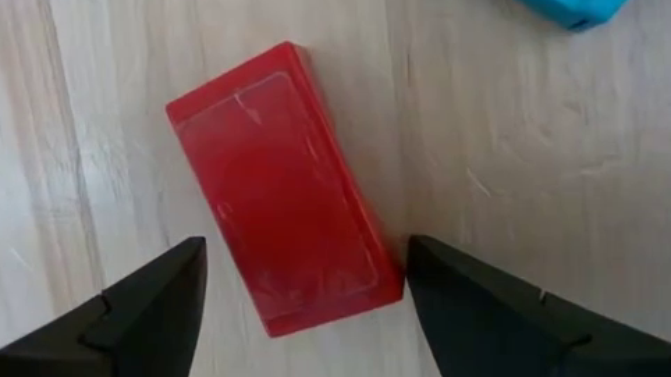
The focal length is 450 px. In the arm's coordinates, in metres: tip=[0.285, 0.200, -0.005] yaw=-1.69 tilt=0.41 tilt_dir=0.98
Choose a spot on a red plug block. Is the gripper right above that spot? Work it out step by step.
Red plug block: pixel (320, 271)
Where the gripper would land: (314, 256)
Error right in the picture ≈ 0.005 m
Error up in the picture ≈ 0.002 m
Picture right, in the arm's axes = (cos(yaw), sin(yaw)) = (cos(-1.69), sin(-1.69)) = (-0.119, -0.993)
Picture up, in the arm's axes = (-sin(yaw), cos(yaw)) = (0.993, -0.119)
Move = error right × picture right + error up × picture up = 0.005 × (-0.119, -0.993) + 0.002 × (0.993, -0.119) = (0.001, -0.005) m
New position = tip + move = (0.285, 0.200) + (0.001, -0.005) = (0.286, 0.195) m
Length of the move = √(0.001² + (-0.005)²) = 0.005 m
Lined up (within 0.02 m)? 0.005 < 0.02, so yes
